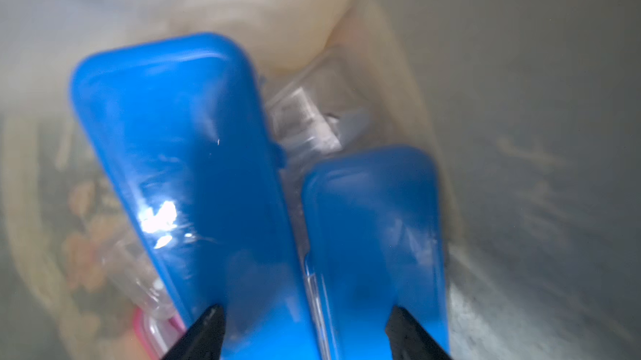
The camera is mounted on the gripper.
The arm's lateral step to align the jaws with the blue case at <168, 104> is 4 cm left.
